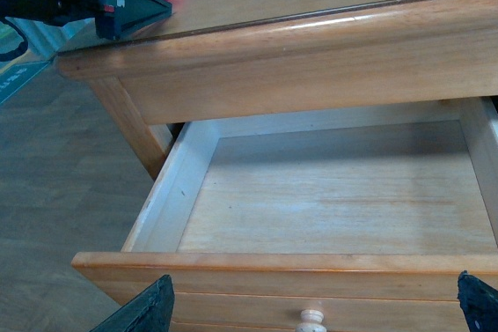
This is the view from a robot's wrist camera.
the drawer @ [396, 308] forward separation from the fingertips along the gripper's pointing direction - 4.3 inches.
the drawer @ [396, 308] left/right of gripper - Right.
